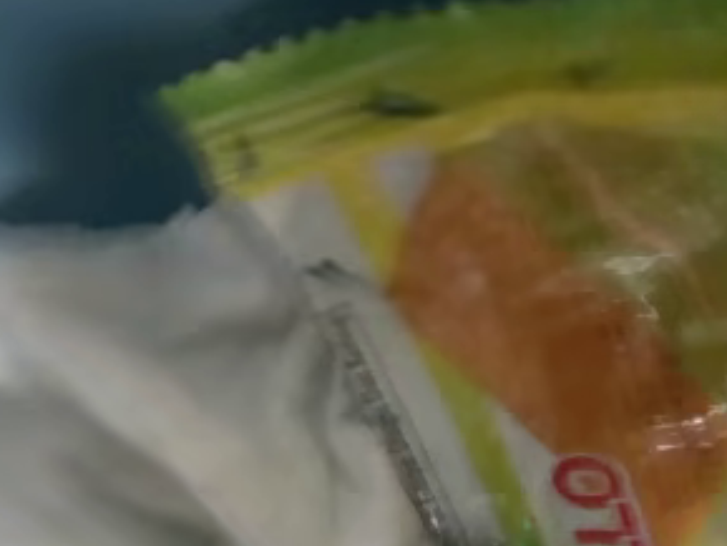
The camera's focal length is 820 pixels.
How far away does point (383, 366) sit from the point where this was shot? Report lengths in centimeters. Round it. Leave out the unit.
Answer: 8
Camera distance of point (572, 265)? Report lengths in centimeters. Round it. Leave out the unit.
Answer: 8
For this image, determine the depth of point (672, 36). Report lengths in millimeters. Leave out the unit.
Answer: 81
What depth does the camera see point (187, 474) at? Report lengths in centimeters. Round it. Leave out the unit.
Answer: 8
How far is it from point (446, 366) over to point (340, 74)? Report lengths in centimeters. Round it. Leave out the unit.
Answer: 3
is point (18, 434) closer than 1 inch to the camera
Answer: no
